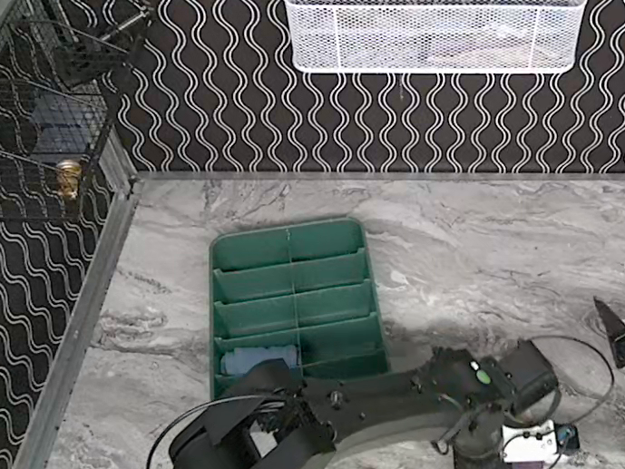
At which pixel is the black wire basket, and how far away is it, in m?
(29, 119), 0.939 m
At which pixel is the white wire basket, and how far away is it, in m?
(339, 23), 0.874 m
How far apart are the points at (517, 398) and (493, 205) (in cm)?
54.3
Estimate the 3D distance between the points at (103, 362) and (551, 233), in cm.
73.6
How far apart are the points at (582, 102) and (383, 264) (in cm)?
43.7
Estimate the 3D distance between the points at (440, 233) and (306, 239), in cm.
23.6
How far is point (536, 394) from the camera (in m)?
0.736
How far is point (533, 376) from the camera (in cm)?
72.0
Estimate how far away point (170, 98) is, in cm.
114.7
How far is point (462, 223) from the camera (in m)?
1.168
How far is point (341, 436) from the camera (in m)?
0.519
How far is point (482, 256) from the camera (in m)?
1.123
